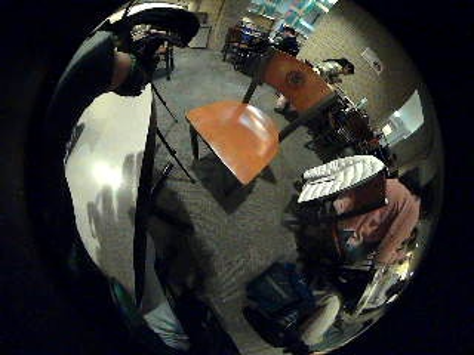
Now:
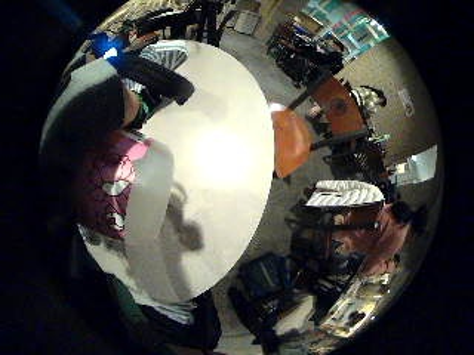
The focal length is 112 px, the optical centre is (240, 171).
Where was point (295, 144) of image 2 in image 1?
[259, 139]
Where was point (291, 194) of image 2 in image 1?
[280, 193]
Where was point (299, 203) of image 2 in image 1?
[293, 200]
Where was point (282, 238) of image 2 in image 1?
[284, 244]
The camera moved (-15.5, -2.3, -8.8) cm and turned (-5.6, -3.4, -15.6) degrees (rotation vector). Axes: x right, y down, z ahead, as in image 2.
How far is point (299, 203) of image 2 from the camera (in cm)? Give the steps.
Same point in image 1: (293, 200)
Lens distortion: too large to triangulate
Depth by eye ≈ 110.4 cm
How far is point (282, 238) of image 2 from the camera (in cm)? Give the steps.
Same point in image 1: (284, 244)
Lens distortion: too large to triangulate
Depth by eye ≈ 99.1 cm
